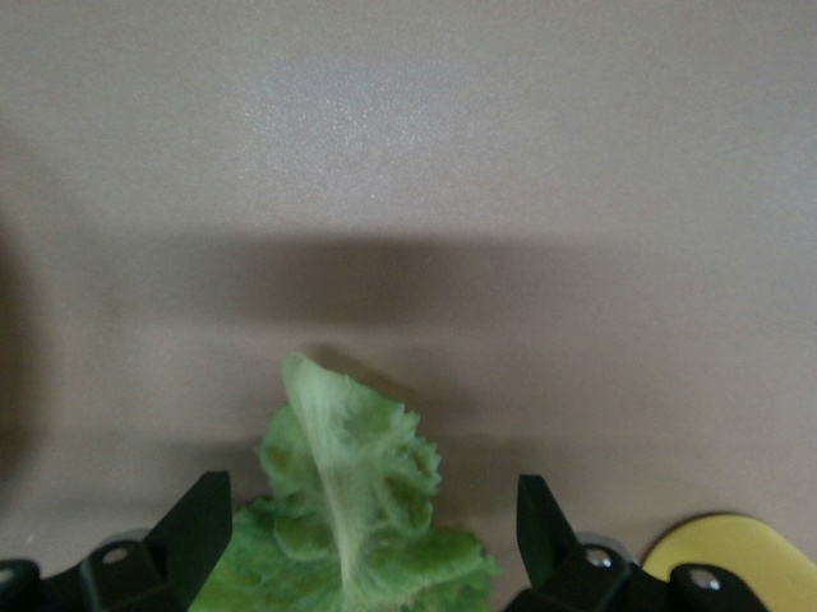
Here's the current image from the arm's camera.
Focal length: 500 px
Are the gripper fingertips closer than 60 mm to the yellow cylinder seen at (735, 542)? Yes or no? No
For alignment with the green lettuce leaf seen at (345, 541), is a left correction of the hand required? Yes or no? Yes
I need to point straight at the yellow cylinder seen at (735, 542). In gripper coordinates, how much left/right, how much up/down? Right by 132 mm / down by 30 mm
